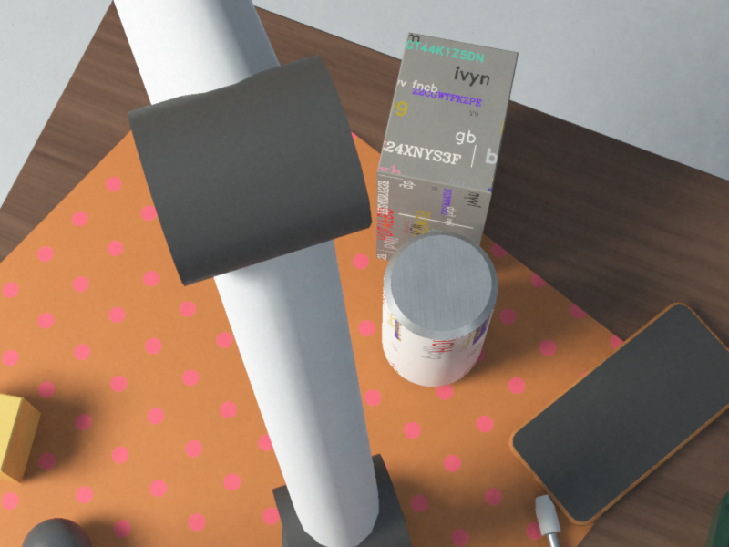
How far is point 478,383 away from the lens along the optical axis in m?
0.849

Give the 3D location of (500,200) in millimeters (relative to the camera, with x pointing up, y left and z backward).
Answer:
(50, -94, -892)

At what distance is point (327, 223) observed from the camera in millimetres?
406

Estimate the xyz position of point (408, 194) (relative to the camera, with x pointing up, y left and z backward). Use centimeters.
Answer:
(4.6, -2.6, -75.7)

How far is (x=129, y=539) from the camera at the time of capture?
819 millimetres

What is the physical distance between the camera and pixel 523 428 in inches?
32.73

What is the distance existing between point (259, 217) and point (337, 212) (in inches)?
0.98

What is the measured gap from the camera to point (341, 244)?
0.880 m

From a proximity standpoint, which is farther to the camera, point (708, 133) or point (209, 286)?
point (708, 133)

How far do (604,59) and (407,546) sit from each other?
3.853 ft

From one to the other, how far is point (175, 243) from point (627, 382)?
1.667ft

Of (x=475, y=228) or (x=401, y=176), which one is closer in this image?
(x=401, y=176)

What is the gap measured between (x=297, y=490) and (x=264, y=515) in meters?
0.203

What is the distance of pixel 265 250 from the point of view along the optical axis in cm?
40.7

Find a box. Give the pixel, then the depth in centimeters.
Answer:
(442, 140), 73.9 centimeters

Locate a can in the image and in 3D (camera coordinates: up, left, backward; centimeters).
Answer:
(436, 307), at (-1.9, -4.1, -73.8)

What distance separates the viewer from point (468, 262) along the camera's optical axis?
2.450 ft

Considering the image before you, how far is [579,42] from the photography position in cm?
176.2
